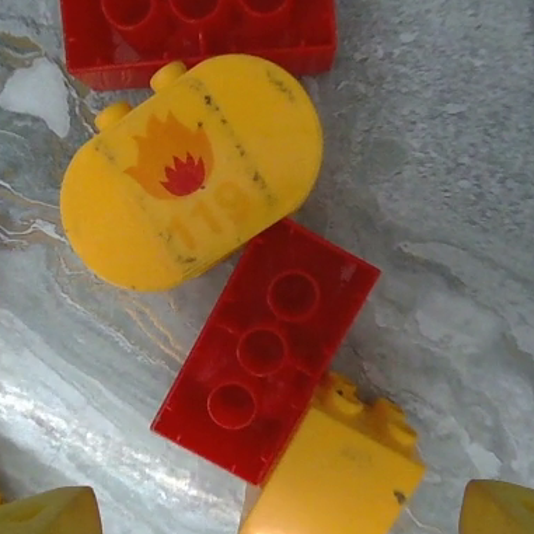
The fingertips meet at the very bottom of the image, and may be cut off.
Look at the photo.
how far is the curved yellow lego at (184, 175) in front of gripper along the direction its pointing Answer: approx. 5.3 cm
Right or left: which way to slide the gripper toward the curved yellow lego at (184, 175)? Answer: left
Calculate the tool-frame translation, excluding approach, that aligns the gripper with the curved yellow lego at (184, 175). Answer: 2.1 cm to the left, 4.6 cm up
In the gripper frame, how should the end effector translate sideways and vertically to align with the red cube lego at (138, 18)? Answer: 3.4 cm to the left, 7.8 cm up
